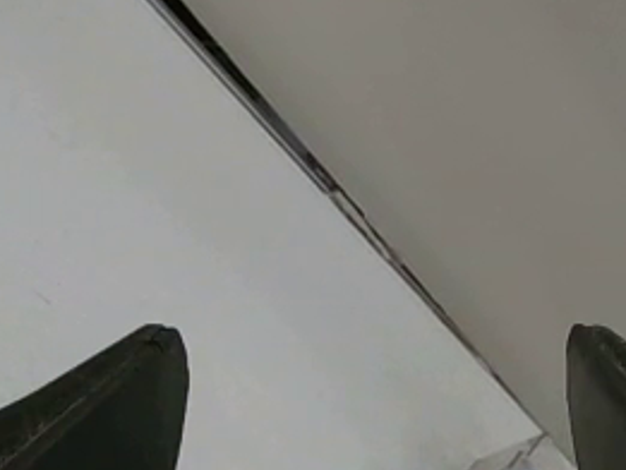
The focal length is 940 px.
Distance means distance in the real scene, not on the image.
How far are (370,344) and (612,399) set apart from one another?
58.3cm

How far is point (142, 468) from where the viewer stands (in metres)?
0.129

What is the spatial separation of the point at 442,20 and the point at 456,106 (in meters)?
0.076

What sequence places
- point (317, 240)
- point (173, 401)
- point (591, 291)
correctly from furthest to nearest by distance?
point (591, 291) → point (317, 240) → point (173, 401)

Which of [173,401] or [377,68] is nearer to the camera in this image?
[173,401]

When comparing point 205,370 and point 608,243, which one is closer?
point 205,370

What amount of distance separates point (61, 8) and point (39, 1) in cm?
1.7

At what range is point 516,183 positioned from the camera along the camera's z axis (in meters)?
0.777

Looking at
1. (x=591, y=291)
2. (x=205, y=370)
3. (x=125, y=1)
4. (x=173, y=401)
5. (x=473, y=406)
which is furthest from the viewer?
(x=591, y=291)

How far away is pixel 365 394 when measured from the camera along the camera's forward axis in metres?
0.653

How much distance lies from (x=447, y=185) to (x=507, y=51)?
132mm

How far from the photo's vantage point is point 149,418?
0.432 ft

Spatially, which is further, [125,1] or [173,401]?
[125,1]

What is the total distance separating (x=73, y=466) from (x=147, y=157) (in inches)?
18.66

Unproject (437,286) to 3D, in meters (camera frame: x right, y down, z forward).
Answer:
(0.115, 0.047, 0.854)

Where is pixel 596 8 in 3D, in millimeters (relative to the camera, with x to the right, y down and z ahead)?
(207, -166, 670)

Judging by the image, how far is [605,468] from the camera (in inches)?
4.60

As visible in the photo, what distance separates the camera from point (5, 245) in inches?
17.21

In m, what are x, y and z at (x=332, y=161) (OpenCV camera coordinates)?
(0.017, -0.060, 0.777)

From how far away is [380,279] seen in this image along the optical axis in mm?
755

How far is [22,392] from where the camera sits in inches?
15.96

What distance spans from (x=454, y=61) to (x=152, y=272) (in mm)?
313

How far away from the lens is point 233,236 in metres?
0.605
